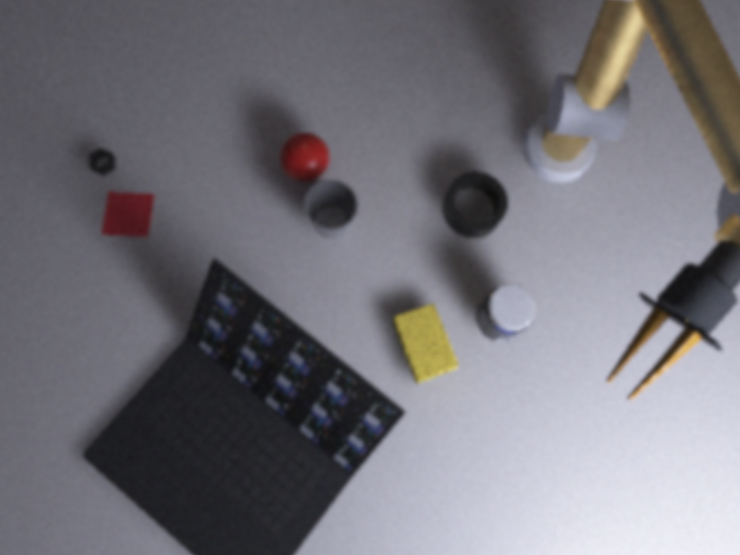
**In the actual world, the cup located at (331, 207) is how far from the tile located at (127, 214) (cm)?**
Approx. 33.8 cm

**Can you measure the point at (59, 531) to the jar located at (504, 313) (cm)?**
Approx. 71.9 cm

**I'm trying to figure out how much farther back the jar located at (504, 313) is than the point at (653, 12). Any idea (cm)?**
Approx. 21.9 cm

**how far is the point at (190, 450) from the point at (318, 472) in real life
[cm]**
Approx. 19.4 cm

**For this image, determine the depth of the tile located at (127, 214). [cm]**
Approx. 126.2 cm

